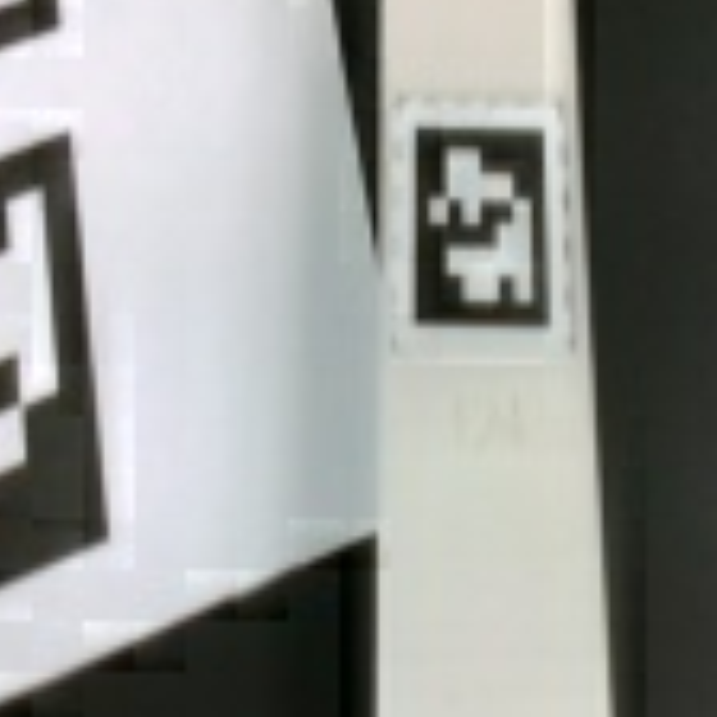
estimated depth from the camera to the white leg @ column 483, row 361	5.6 inches
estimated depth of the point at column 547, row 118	6.1 inches
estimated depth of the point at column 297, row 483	6.8 inches
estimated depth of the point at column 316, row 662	6.4 inches
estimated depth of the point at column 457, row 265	5.8 inches
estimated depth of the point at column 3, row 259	7.4 inches
